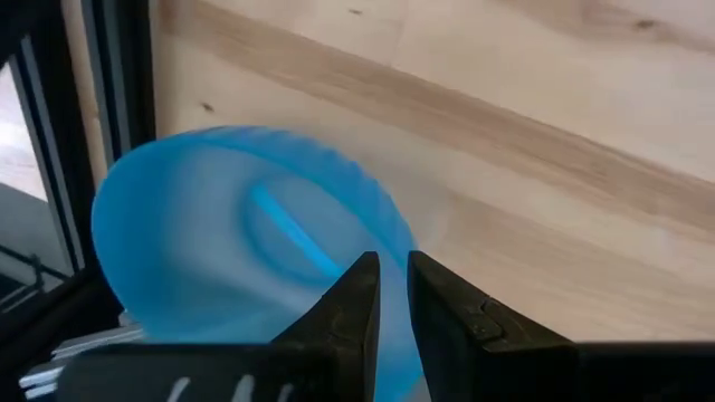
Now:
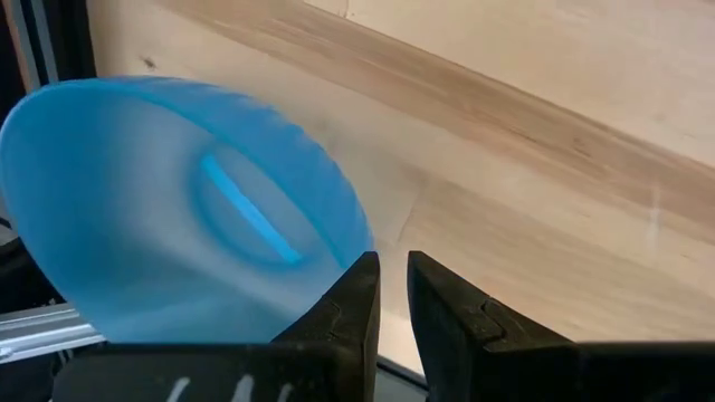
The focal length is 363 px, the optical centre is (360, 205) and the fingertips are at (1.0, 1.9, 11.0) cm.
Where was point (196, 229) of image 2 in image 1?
[244, 252]
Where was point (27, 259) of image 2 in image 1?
[101, 282]
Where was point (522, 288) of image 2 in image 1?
[546, 290]
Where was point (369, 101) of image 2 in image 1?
[413, 135]
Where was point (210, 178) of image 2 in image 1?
[259, 207]
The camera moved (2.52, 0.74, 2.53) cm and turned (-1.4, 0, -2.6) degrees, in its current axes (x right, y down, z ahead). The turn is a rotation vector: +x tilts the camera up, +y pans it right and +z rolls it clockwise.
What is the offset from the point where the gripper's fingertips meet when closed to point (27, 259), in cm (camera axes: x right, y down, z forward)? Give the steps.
Same point in image 1: (101, 282)
Lens distortion: small
Without the rotation = (101, 282) rotated by (1.4, 0, 2.6) degrees = (99, 261)
Parallax in x = 99 - 27 = 72 px
Pixels from centre = 99 - 360 = -261 px
Depth = (focal length * move right - pixels from centre * move ahead) / parallax = (363 * 2.52 - (-261) * 2.53) / 72 = (914.76 - (-660.33)) / 72 = 1575.09 / 72 = 21.9 cm
Right of the camera ~ -20.4 cm
Down from the camera ~ 3.3 cm
Offset = (right, down, depth) - fingertips = (-20.4, 3.3, 21.9) - (1.0, 1.9, 11.0) = (-21.4, 1.4, 10.9) cm
Between the fingers? no
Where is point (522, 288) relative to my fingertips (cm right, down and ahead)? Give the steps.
Same point in image 1: (546, 290)
Lens distortion: small, but there's too little parallax to triangulate reliably
Estimated depth ~ 18.9 cm
Right of the camera = (x - centre x) * depth / focal length = (522 - 360) * 18.9 / 363 = 8.4 cm
Down from the camera = (y - centre y) * depth / focal length = (288 - 205) * 18.9 / 363 = 4.3 cm
Offset = (right, down, depth) - fingertips = (8.4, 4.3, 18.9) - (1.0, 1.9, 11.0) = (7.4, 2.4, 7.9) cm
Between the fingers? no
